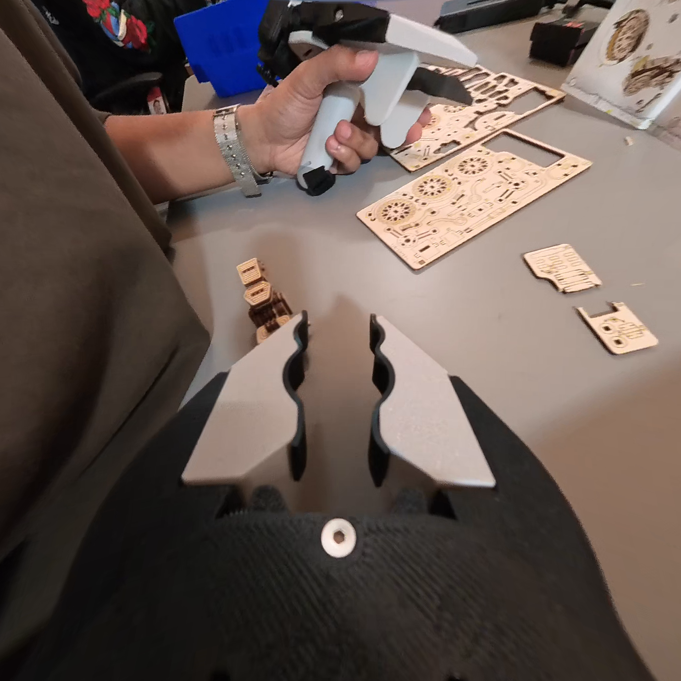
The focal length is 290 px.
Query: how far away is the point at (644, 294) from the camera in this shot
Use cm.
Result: 17
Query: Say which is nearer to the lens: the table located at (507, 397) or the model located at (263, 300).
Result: table
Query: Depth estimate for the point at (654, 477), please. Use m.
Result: 0.13
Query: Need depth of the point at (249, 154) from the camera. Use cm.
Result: 29
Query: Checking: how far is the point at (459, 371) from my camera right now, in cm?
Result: 17
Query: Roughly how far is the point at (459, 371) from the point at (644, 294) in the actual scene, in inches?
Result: 5
